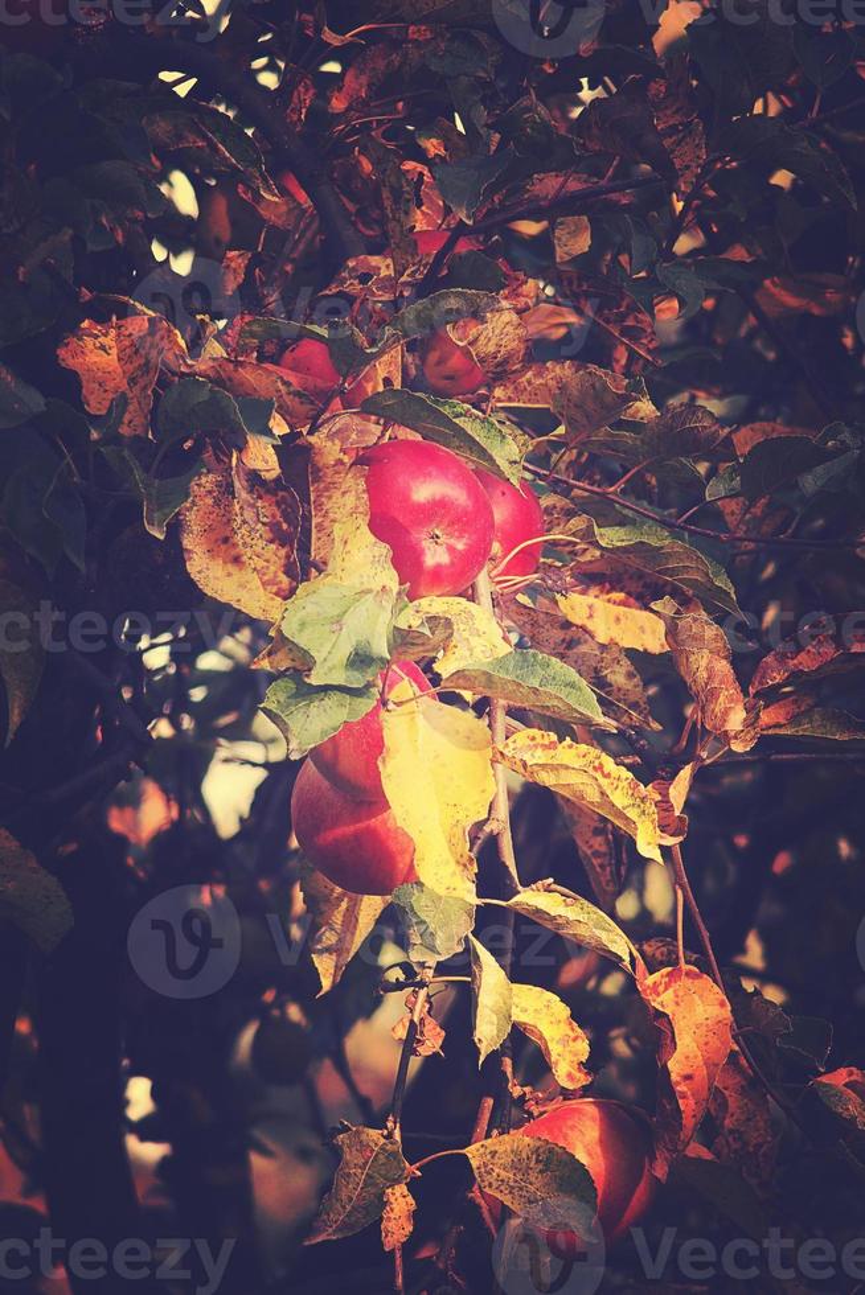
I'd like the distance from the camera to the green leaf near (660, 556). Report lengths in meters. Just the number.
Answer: 0.71
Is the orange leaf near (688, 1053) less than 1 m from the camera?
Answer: Yes
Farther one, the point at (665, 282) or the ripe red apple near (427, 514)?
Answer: point at (665, 282)
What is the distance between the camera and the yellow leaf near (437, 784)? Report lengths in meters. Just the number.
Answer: 0.62
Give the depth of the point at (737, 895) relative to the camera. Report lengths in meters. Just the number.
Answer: 0.91
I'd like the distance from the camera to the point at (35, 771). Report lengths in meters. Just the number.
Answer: 0.79
